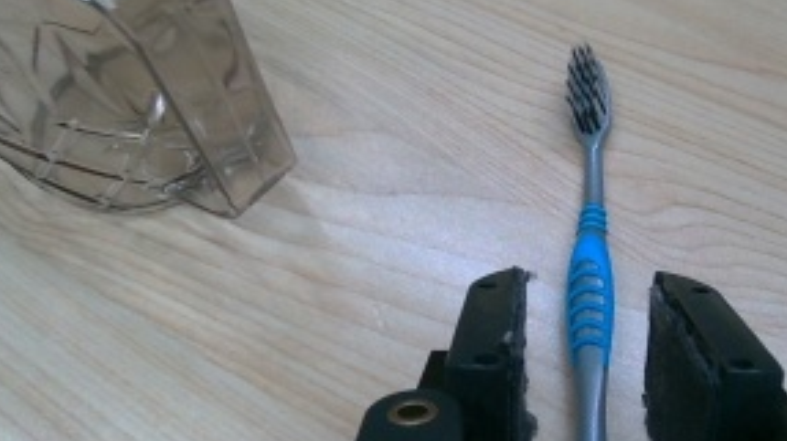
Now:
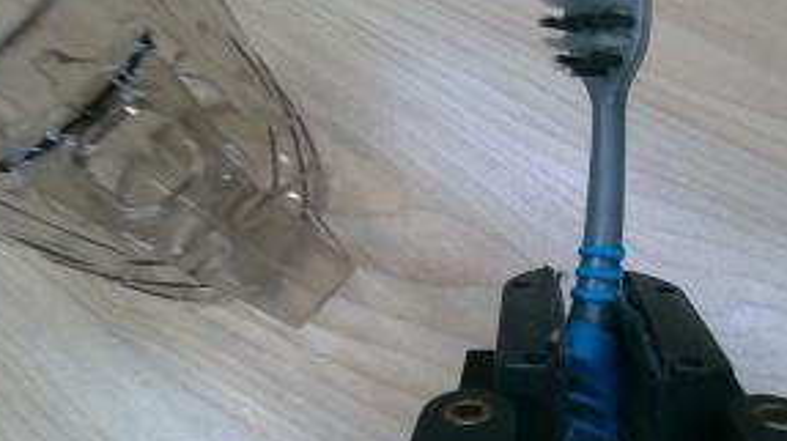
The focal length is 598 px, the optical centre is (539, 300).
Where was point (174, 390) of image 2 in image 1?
[94, 299]
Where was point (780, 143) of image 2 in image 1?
[692, 77]
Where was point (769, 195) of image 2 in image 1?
[686, 117]
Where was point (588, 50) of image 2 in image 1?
moved
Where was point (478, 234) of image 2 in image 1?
[418, 150]
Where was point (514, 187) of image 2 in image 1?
[452, 112]
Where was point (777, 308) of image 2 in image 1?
[702, 207]
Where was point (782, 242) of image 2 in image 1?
[702, 154]
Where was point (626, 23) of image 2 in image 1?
moved
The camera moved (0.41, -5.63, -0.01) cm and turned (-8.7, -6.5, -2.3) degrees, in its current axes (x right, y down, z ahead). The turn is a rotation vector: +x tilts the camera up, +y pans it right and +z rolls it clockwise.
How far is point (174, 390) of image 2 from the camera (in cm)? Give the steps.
Same point in image 1: (94, 299)
Lens distortion: small
Corrected for the turn = (94, 299) rotated by (8.7, 6.5, 2.3) degrees = (189, 195)
Parallax in y = 195 - 390 = -195 px
Pixels from centre = 195 - 300 = -105 px
Depth = (focal length · move down - pixels from centre · move ahead) / parallax = (598 · (-5.63) - (-105) · (-0.01)) / (-195) = (-3366.74 - 1.05) / (-195) = -3367.79 / (-195) = 17.3 cm
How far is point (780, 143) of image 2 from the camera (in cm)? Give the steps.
Same point in image 1: (692, 77)
Lens distortion: small
Corrected for the turn = (692, 77) rotated by (8.7, 6.5, 2.3) degrees = (793, -36)
Parallax in y = -36 - 143 = -179 px
Pixels from centre = -36 - 300 = -336 px
Depth = (focal length · move down - pixels from centre · move ahead) / parallax = (598 · (-5.63) - (-336) · (-0.01)) / (-179) = (-3366.74 - 3.36) / (-179) = -3370.1 / (-179) = 18.8 cm
